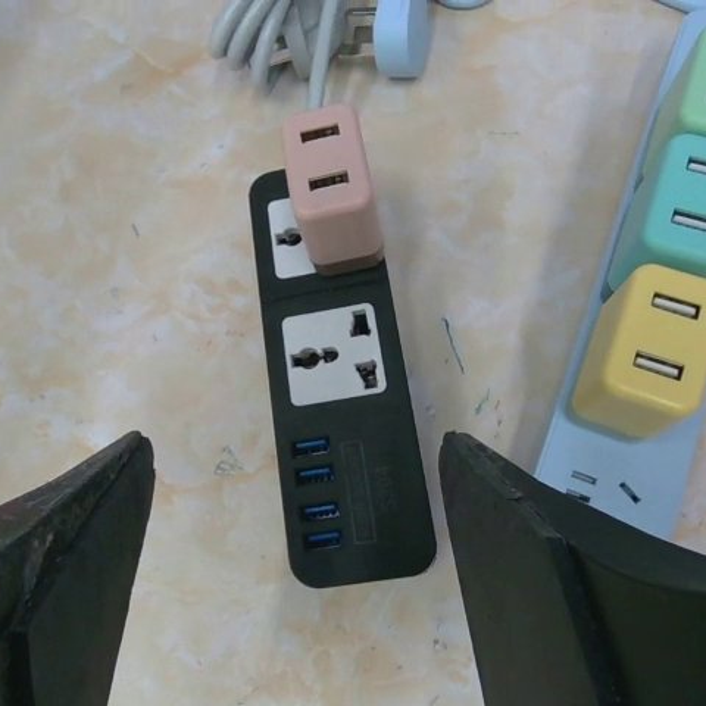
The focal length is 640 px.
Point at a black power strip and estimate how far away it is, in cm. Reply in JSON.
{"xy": [358, 522], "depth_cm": 20.8}
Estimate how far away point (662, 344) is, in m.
0.168
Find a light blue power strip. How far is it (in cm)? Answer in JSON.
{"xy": [622, 474], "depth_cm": 20.2}
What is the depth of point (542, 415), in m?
0.238
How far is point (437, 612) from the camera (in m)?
0.224
